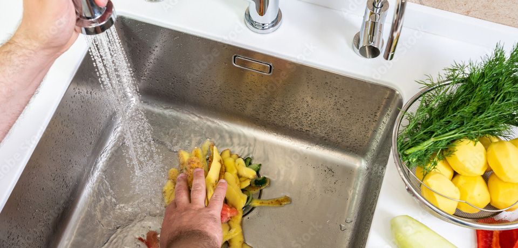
Based on this photo, what's the distance between the peeled potato at column 468, row 158 and the yellow potato at column 442, row 189 in inches? A rough figure will do. Leave out the unit.
Answer:
2
Estimate the distance between the camera and the sink overflow slot. Give it in inches. A rough figure will do. Leave out the unit.
Answer:
45
Please identify which of the yellow potato at column 442, row 189 and the faucet base at column 263, row 26 is nearest the camera.
Answer:
yellow potato
Give the depth of the peeled potato at column 468, row 158 relative to the camera. Give it in inches. A rough figure will do. Leave out the unit.
Answer:
36
In this picture, how far from the camera is point column 50, row 161 in inches? A rough figure will do. Leave out the unit.
Answer:
44
How far would I have to move to get from the faucet base at column 263, row 26 to the sink overflow slot at column 252, row 64 in a straight line in inches? A rough figure will do. Leave out the unit.
Answer:
3
